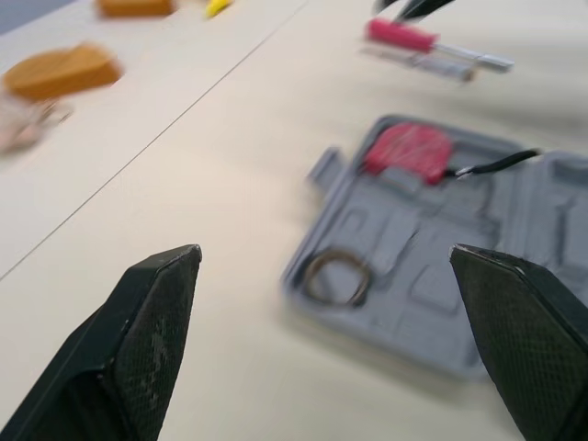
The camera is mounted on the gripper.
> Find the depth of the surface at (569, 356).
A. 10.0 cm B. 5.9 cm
B. 5.9 cm
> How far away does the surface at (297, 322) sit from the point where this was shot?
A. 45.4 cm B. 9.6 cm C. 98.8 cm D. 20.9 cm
D. 20.9 cm
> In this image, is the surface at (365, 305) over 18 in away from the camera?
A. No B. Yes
A. No
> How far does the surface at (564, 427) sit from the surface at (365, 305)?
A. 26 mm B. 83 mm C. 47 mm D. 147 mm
D. 147 mm
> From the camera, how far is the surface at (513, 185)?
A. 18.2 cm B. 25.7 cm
B. 25.7 cm
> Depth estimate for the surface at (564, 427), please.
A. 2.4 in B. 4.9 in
A. 2.4 in
